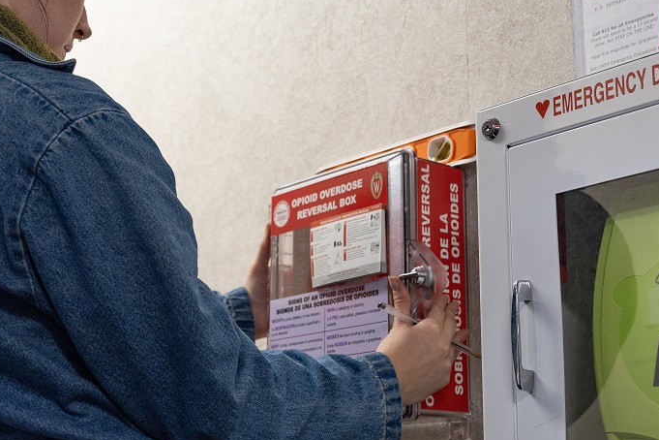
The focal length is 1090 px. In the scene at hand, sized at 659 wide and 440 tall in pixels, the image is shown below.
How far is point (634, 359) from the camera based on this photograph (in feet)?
3.31

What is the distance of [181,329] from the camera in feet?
3.26

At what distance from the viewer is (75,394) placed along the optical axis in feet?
3.32

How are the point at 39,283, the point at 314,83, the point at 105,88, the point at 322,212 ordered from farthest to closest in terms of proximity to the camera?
the point at 105,88 > the point at 314,83 > the point at 322,212 > the point at 39,283

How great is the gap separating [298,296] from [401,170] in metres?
0.26

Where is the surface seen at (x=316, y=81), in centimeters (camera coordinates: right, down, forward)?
(-2, -23, 184)

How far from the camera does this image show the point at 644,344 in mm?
1004

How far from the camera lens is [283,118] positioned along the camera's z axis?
1.91m

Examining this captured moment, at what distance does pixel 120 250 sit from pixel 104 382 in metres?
0.12

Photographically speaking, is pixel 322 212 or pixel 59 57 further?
pixel 322 212

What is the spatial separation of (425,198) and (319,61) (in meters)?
0.54

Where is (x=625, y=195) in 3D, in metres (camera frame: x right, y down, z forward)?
(0.28, -0.02, 1.02)

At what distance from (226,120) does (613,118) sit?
1.14 metres

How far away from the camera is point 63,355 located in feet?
3.37

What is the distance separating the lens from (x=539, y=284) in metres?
1.08

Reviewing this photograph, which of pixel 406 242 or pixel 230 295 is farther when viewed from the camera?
pixel 230 295

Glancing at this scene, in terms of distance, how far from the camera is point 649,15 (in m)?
1.30

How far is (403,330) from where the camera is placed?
49.1 inches

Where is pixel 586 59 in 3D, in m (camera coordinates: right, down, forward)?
(0.32, -0.20, 1.37)

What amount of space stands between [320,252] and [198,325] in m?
0.49

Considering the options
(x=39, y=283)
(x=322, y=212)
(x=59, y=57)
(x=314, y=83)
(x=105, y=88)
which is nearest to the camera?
(x=39, y=283)

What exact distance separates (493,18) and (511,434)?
2.18 ft

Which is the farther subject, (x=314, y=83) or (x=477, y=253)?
(x=314, y=83)
